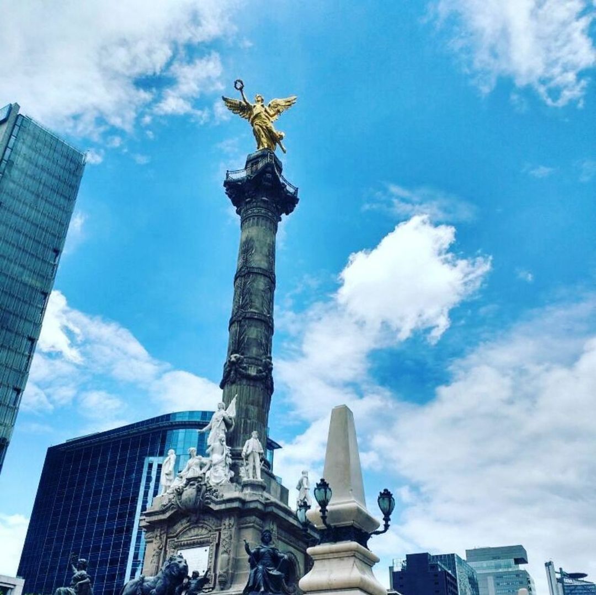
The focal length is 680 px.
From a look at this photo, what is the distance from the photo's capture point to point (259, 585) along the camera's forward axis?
12.9 m

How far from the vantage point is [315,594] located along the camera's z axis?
10.8m

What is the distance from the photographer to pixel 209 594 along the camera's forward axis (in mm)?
24531

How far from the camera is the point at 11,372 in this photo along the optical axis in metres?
75.5

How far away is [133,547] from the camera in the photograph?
74750 millimetres

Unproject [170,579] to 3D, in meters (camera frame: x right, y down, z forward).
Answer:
(-2.63, 5.83, 14.09)

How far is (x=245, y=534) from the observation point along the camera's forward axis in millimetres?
25938

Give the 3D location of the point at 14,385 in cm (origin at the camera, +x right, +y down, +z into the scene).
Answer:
(-3146, 972, 7556)

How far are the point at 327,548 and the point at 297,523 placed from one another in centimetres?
1821

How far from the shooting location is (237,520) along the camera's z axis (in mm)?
26156

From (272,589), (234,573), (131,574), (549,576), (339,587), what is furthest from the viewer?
(131,574)

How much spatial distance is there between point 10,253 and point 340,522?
7528cm

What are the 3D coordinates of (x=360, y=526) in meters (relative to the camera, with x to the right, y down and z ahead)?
(1.04, 3.84, 11.44)

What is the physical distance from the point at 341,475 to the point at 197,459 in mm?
18307

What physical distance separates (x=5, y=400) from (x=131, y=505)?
18.7 meters

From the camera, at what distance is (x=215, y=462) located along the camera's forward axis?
28484mm

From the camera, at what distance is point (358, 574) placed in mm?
10547

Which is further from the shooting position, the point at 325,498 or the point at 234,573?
the point at 234,573

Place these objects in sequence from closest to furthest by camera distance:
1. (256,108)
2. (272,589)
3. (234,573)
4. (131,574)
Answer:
1. (272,589)
2. (234,573)
3. (256,108)
4. (131,574)

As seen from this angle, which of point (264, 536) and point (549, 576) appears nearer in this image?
point (264, 536)

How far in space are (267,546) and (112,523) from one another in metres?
71.3

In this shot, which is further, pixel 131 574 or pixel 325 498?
pixel 131 574

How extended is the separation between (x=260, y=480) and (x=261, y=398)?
485 cm
